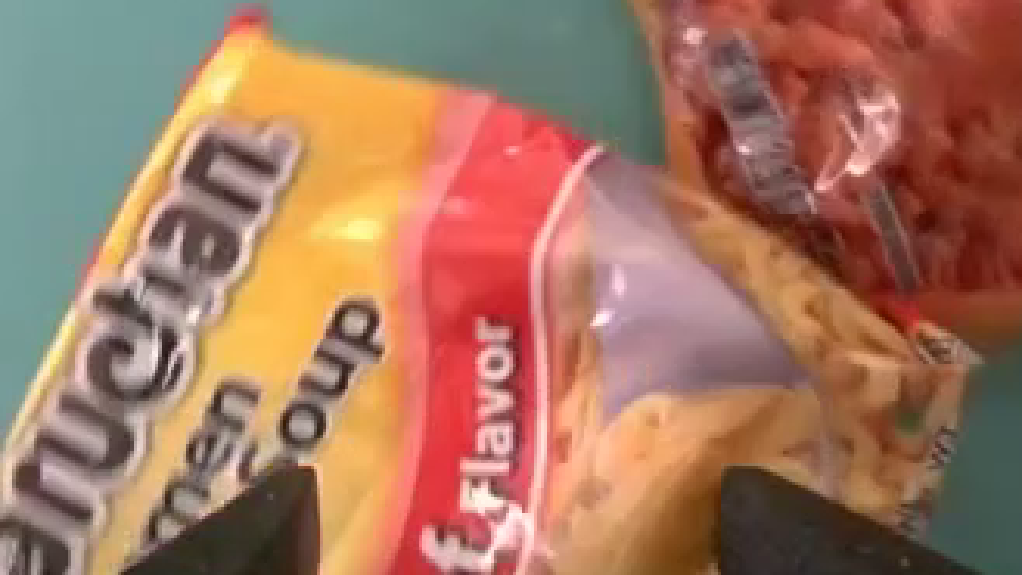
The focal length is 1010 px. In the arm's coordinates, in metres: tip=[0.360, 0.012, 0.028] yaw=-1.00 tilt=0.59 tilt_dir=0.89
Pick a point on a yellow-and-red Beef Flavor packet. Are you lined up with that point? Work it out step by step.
Yellow-and-red Beef Flavor packet: pixel (358, 390)
Where the gripper would land: (523, 512)
Gap right in the image ≈ -0.014 m
Gap up in the image ≈ 0.011 m
Image right, in the arm's axes = (cos(yaw), sin(yaw)) = (cos(-1.00), sin(-1.00)) = (0.540, -0.841)
Image up, in the arm's axes = (-sin(yaw), cos(yaw)) = (0.841, 0.540)
Move = gap right × image right + gap up × image up = -0.014 × (0.540, -0.841) + 0.011 × (0.841, 0.540) = (0.002, 0.018) m
New position = tip + move = (0.360, 0.012) + (0.002, 0.018) = (0.362, 0.030) m
Length of the move = √(0.002² + 0.018²) = 0.018 m
Lined up (within 0.02 m)? 0.018 < 0.02, so yes
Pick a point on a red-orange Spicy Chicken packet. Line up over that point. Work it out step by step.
Red-orange Spicy Chicken packet: pixel (983, 48)
Where the gripper would land: (523, 512)
Gap right in the image ≈ 0.048 m
Gap up in the image ≈ 0.044 m
Image right, in the arm's axes = (cos(yaw), sin(yaw)) = (cos(-1.00), sin(-1.00)) = (0.540, -0.841)
Image up, in the arm's axes = (-sin(yaw), cos(yaw)) = (0.841, 0.540)
Move = gap right × image right + gap up × image up = 0.048 × (0.540, -0.841) + 0.044 × (0.841, 0.540) = (0.063, -0.017) m
New position = tip + move = (0.360, 0.012) + (0.063, -0.017) = (0.423, -0.005) m
Length of the move = √(0.063² + (-0.017)²) = 0.065 m
Lined up before the move (within 0.02 m)? 0.065 ≥ 0.02, so no
